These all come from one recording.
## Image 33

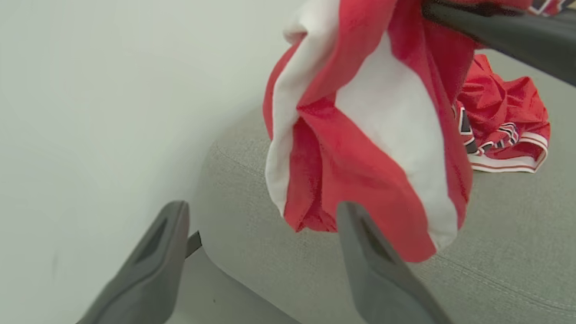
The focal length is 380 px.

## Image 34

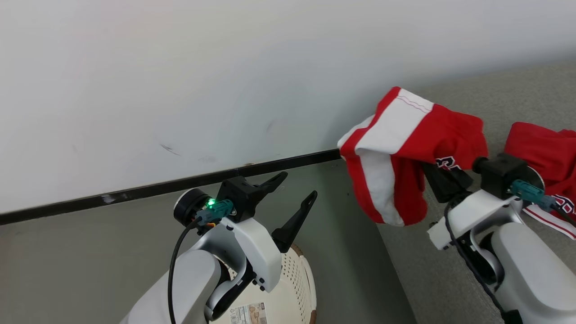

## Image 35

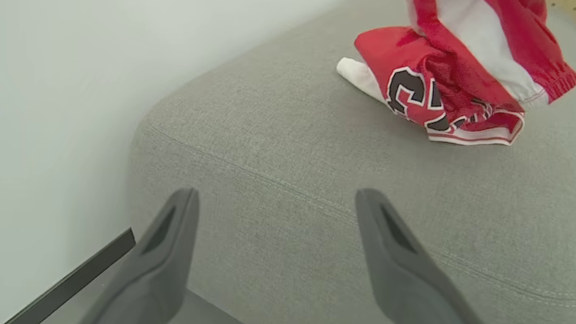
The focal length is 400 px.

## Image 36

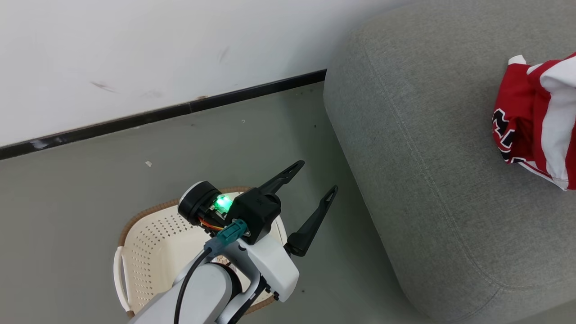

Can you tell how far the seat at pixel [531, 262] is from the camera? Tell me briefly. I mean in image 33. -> Depth: 0.364 m.
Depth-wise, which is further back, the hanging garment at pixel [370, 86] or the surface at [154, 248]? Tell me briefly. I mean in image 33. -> The hanging garment at pixel [370, 86], by depth.
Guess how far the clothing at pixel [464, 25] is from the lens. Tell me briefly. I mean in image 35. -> Its depth is about 0.313 m.
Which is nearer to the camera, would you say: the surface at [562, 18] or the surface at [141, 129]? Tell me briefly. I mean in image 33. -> The surface at [562, 18] is nearer the lens.
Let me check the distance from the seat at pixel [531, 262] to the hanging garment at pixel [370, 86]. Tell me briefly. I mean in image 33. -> About 0.309 m apart.
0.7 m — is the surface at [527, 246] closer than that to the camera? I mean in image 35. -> yes
